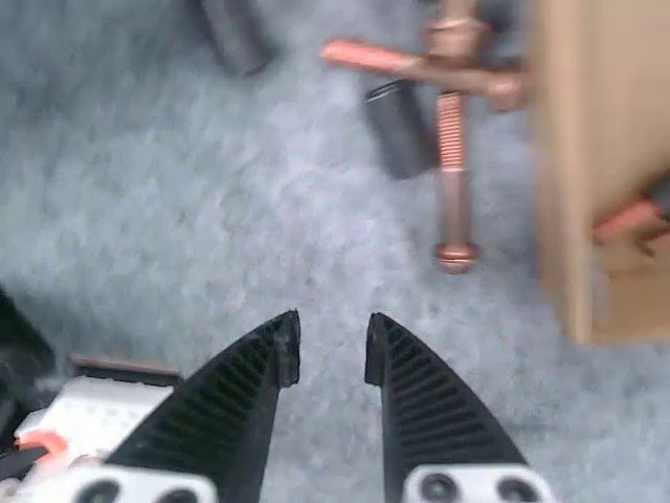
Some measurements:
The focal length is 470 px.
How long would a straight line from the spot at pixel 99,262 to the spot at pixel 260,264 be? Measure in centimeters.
~7.6 cm
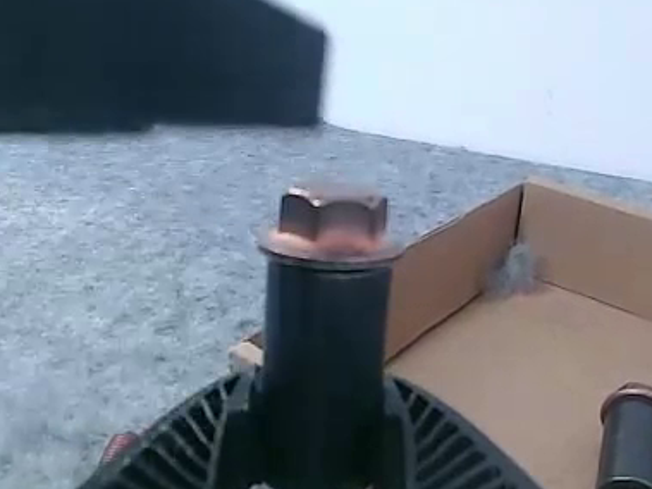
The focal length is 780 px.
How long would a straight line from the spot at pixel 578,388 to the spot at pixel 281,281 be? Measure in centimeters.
~18.6 cm
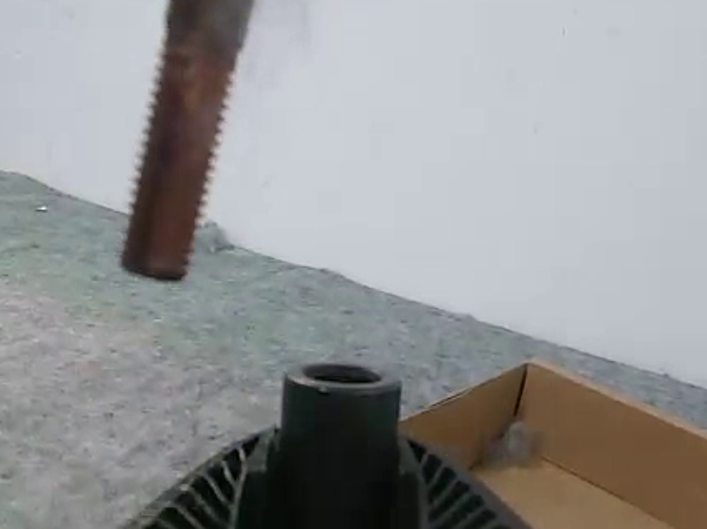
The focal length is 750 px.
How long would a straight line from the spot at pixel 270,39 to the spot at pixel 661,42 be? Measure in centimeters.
~25.9 cm
